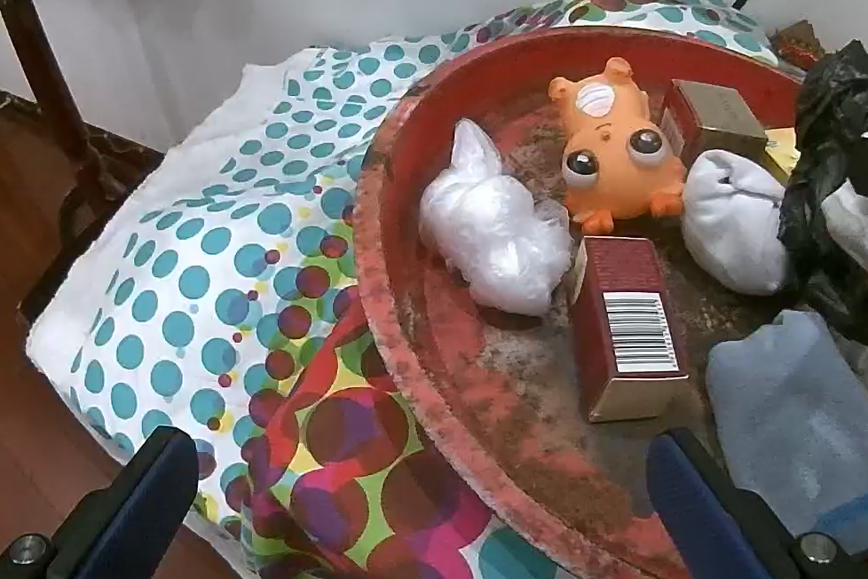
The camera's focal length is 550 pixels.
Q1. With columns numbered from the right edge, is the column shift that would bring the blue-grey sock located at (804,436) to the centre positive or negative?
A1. positive

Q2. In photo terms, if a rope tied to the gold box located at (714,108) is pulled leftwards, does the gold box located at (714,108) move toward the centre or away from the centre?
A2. toward the centre

